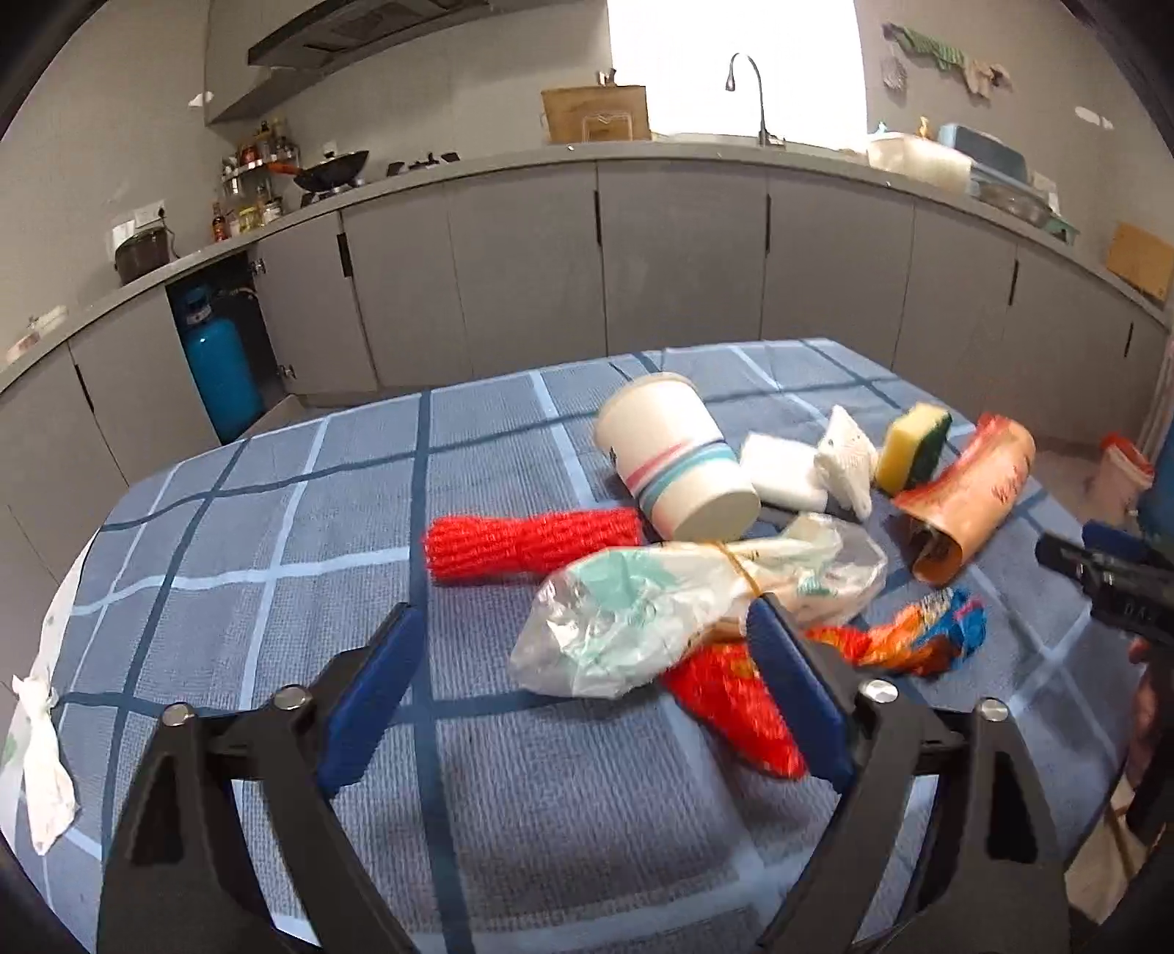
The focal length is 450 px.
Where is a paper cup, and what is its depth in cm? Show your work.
Position in the image: (670, 455)
Edge pixels: (631, 492), (723, 437)
Span in pixels = √((723 - 631)² + (492 - 437)²) = 107 px
Physical span ≈ 5.5 cm
Depth = focal length × physical span / span in pixels = 450 × 5.5 / 107 = 23.1 cm
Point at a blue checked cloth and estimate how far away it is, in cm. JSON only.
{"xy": [507, 820], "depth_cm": 13.2}
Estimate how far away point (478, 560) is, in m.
0.215
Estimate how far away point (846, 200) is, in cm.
82.8
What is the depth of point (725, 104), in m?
1.109
